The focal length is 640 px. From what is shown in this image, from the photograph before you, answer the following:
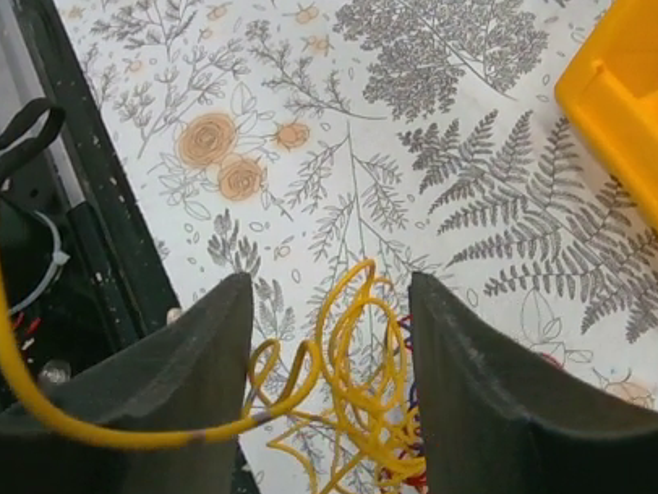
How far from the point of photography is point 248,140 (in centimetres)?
37.6

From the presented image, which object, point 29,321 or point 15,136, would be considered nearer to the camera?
point 15,136

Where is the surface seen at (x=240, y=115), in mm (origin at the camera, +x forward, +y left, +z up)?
(385, 54, 80)

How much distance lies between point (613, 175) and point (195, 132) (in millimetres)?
239

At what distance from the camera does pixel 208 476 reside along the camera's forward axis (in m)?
0.093

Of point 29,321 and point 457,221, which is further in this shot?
point 29,321

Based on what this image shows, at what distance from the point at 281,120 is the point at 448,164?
106mm

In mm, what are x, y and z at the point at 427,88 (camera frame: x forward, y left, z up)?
(353, -55, 89)

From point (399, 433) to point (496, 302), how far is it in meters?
0.073

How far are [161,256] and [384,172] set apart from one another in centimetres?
13.4

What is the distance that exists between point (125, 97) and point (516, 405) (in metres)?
0.399

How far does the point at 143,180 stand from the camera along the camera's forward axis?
38.7 centimetres

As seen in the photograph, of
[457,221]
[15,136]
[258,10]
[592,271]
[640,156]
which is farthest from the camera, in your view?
[258,10]

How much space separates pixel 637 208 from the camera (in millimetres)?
290

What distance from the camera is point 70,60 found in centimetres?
47.3

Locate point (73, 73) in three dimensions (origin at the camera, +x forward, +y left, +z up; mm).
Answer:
(464, 189, 128)

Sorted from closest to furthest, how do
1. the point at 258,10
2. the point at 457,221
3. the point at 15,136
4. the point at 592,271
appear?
the point at 592,271 < the point at 457,221 < the point at 15,136 < the point at 258,10

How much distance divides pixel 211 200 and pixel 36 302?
113mm

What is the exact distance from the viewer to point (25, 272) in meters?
0.346

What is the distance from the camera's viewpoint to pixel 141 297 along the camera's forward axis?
36.4 cm

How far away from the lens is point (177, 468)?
0.076m

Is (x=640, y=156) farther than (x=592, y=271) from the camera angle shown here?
No

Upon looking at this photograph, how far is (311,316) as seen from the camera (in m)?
0.317
